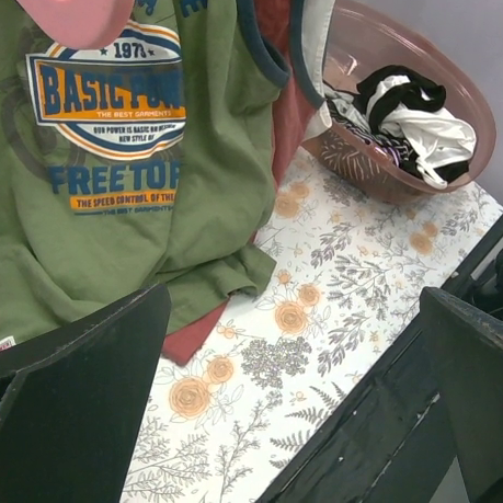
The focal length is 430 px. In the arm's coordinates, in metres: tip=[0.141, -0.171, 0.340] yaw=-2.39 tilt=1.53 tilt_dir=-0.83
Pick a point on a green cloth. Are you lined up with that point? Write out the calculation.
Green cloth: at (104, 201)
Where the gripper would land, going straight down: (172, 463)
Error right in the picture ≈ -0.115 m
Error up in the picture ≈ 0.209 m
Picture right, in the arm's axes = (cos(yaw), sin(yaw)) = (cos(-2.39), sin(-2.39)) = (-0.731, -0.683)
Picture up, in the arm's axes = (-sin(yaw), cos(yaw)) = (0.683, -0.731)
Move = error right × picture right + error up × picture up = -0.115 × (-0.731, -0.683) + 0.209 × (0.683, -0.731) = (0.227, -0.074) m
New position = tip + move = (0.141, -0.171) + (0.227, -0.074) = (0.368, -0.245) m
Length of the move = √(0.227² + (-0.074)²) = 0.239 m
Lined up (within 0.02 m)? 0.239 ≥ 0.02, so no
